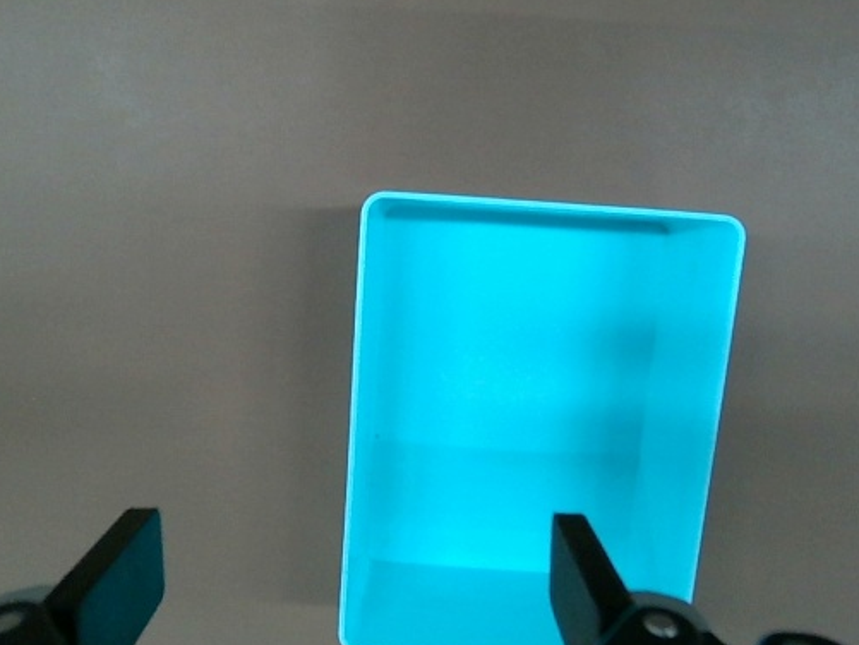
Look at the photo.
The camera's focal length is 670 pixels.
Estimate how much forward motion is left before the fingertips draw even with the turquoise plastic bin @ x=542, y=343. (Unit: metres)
Approximately 0.358 m
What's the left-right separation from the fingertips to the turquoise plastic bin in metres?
0.121 m to the right
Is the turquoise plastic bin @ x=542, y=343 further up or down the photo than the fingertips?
Up
